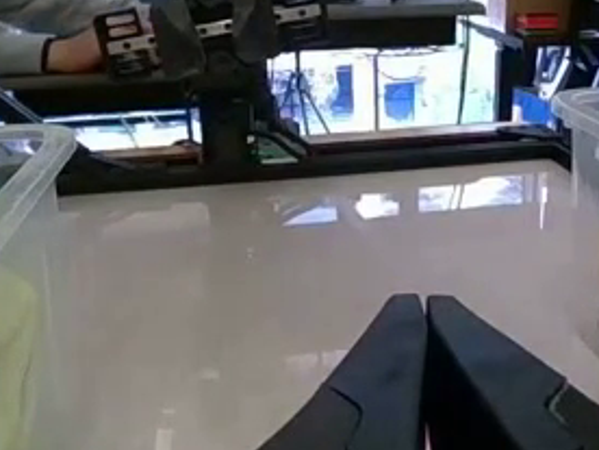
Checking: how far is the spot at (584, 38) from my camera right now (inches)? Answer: 90.7 in, roughly.
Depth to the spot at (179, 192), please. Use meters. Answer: About 0.736 m from the camera.
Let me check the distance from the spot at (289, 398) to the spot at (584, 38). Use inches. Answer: approx 89.3 in
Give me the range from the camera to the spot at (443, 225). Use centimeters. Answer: Looks like 61.8 cm.
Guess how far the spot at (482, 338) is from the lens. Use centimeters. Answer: 8.7 cm, roughly.
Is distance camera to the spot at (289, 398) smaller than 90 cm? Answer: yes
